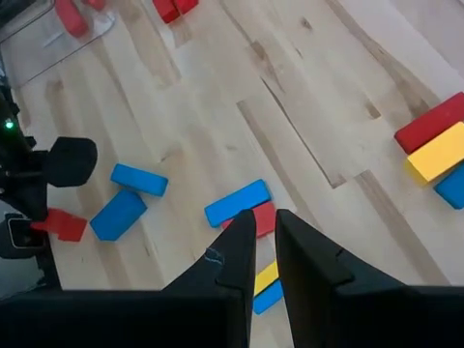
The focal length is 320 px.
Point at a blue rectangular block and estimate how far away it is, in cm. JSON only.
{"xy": [123, 211], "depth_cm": 38.1}
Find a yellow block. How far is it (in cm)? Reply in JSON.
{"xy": [453, 145], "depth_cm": 28.9}
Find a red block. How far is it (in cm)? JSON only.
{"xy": [458, 107], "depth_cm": 31.0}
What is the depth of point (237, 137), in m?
0.388
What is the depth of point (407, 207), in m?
0.315
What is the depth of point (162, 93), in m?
0.437
